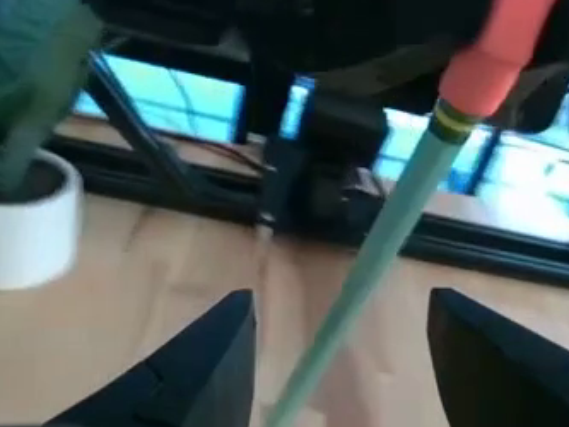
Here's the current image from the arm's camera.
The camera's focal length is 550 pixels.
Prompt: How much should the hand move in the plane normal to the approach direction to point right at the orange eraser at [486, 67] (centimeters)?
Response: 2 centimeters right / 5 centimeters up

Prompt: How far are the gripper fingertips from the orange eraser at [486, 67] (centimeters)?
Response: 5 centimeters

